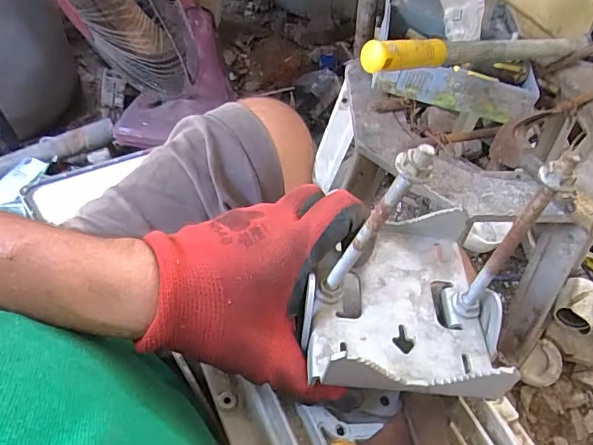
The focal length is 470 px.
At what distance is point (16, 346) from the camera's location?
20.4 cm

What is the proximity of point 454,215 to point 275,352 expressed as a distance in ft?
0.496

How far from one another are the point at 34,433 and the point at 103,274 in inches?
3.35

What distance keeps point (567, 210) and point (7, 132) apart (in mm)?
956

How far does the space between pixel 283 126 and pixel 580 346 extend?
0.697 metres

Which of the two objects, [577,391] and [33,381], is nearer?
[33,381]

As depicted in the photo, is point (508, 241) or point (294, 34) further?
point (294, 34)

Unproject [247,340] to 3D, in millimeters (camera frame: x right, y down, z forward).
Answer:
(-26, 62, 248)

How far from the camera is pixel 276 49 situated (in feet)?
4.537

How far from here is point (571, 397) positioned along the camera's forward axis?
2.525 feet

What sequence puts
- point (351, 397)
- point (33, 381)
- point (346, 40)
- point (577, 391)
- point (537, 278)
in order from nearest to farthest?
point (33, 381)
point (351, 397)
point (537, 278)
point (577, 391)
point (346, 40)

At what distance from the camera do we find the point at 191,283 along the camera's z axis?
0.246 meters

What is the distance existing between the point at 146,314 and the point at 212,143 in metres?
0.220

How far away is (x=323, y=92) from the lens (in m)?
1.146

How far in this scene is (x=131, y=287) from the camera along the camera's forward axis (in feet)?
0.792

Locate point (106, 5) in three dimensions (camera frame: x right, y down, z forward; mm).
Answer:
(-406, -466, 1019)

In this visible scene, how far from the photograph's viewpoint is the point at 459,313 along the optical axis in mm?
283

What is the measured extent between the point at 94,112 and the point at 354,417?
45.27 inches

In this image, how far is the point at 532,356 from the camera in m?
0.790

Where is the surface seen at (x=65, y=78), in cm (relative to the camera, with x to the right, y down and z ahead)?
(-58.0, -36.1, 119.8)

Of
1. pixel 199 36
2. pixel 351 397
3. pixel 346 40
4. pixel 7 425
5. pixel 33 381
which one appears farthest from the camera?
pixel 346 40

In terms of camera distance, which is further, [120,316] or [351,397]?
[351,397]

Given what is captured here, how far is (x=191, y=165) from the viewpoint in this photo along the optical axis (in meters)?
0.415
